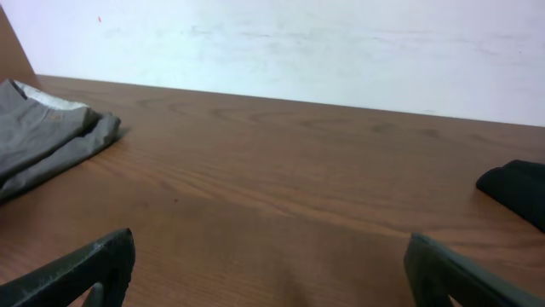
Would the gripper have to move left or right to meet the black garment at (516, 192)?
right
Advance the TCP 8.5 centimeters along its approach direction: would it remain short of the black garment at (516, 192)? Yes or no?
Yes.
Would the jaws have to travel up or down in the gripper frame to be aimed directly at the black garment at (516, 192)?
Down.
